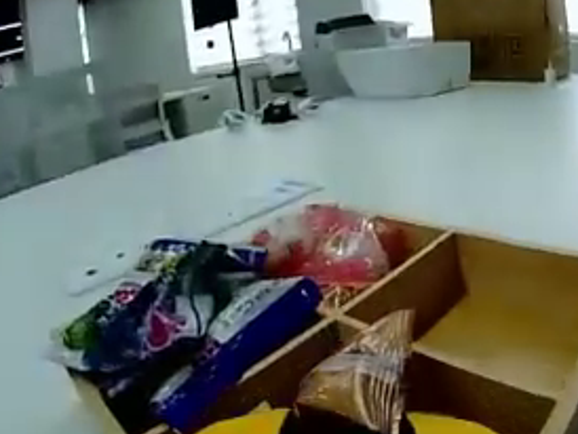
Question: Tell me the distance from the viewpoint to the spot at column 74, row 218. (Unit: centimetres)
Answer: Approximately 54.6 centimetres.

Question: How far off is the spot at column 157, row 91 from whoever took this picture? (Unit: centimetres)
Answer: Estimated at 304.7 centimetres.

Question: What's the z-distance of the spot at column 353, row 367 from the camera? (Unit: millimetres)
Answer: Close to 116 millimetres.

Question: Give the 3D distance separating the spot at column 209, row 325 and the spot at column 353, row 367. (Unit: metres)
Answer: Estimated: 0.070 metres.

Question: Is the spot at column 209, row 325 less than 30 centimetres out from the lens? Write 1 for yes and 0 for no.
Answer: 1

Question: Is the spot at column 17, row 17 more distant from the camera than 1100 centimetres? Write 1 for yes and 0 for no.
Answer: 0

